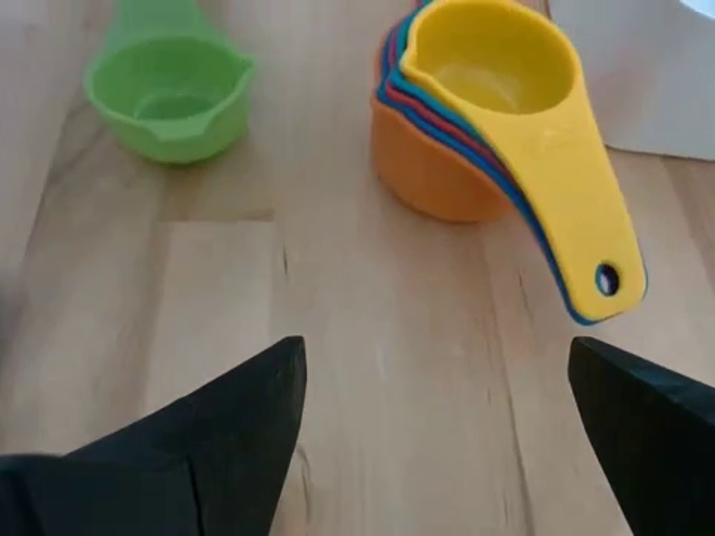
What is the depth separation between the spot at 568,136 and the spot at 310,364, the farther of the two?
Around 0.027 m deeper.

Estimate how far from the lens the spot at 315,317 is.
Estimated at 0.196 m.

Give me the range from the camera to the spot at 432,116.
The spot at 432,116 sits about 0.168 m away.

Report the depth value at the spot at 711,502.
Depth: 0.062 m.

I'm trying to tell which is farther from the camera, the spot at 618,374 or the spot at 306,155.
The spot at 306,155 lies farther out.

